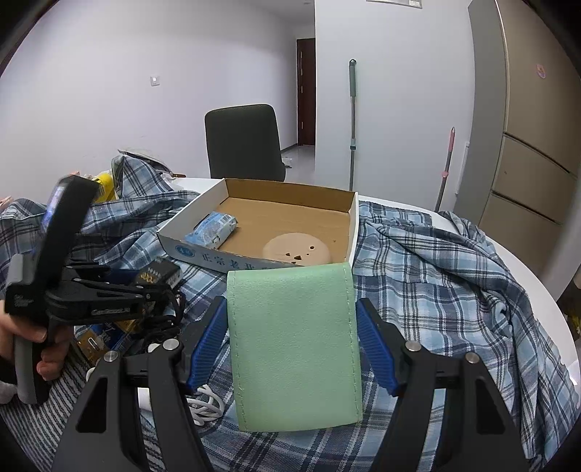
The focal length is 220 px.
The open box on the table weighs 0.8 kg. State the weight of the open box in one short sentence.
The open box weighs 0.8 kg.

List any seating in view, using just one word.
Chair

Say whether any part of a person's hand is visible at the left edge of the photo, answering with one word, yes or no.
Yes

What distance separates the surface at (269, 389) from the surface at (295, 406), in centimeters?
approximately 1.7 cm

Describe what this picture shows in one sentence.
A gripper with blue pads is at a green rectangular object above a table covered in plaid cloth, with an open box and some clutter nearby.

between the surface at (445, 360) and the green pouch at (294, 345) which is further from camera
the green pouch at (294, 345)

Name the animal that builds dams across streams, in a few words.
The beaver

